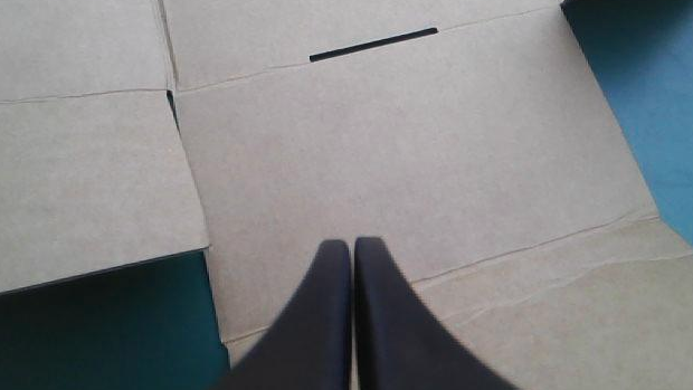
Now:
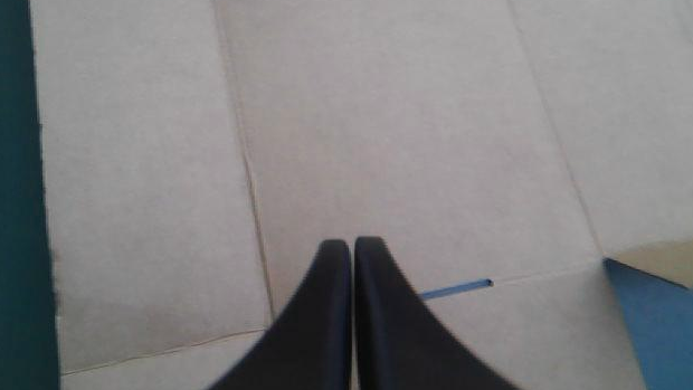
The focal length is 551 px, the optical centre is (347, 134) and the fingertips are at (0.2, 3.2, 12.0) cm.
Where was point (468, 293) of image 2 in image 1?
[410, 40]
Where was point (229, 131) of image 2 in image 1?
out of view
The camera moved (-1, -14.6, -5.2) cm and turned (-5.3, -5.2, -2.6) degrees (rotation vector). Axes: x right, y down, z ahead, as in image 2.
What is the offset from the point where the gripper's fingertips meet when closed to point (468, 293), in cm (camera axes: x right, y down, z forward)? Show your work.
In image 1: (410, 40)
Lens distortion: small
Without the rotation = (410, 40) rotated by (5.3, 5.2, 2.6) degrees = (469, -11)
Disparity in y = -11 − 293 = -304 px
Pixels from centre = -11 − 134 = -145 px
Depth = (focal length × move down − pixels from centre × move ahead) ÷ disparity = (551 × (-14.6) − (-145) × (-5.2)) ÷ (-304) = (-8044.6 − 754) ÷ (-304) = -8798.6 ÷ (-304) = 28.9 cm
Right of the camera = (x − centre x) × depth ÷ focal length = (468 − 347) × 28.9 ÷ 551 = 6.3 cm
Down from the camera = (y − centre y) × depth ÷ focal length = (293 − 134) × 28.9 ÷ 551 = 8.3 cm
From the fingertips = (right, down, depth) − fingertips = (6.3, 8.3, 28.9) − (0.2, 3.2, 12.0) = (6.1, 5.1, 16.9) cm
Is that point where the fingertips would close? no
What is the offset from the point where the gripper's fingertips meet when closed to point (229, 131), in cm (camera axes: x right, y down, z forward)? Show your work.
In image 1: out of view, so can't triangulate
Estimated depth ≈ 30.8 cm
Right of the camera = (x − centre x) × depth ÷ focal length = (229 − 347) × 30.8 ÷ 551 = -6.6 cm
Down from the camera = (y − centre y) × depth ÷ focal length = (131 − 134) × 30.8 ÷ 551 = -0.2 cm
From the fingertips = (right, down, depth) − fingertips = (-6.6, -0.2, 30.8) − (0.2, 3.2, 12.0) = (-6.8, -3.4, 18.8) cm
Is that point where the fingertips would close? no
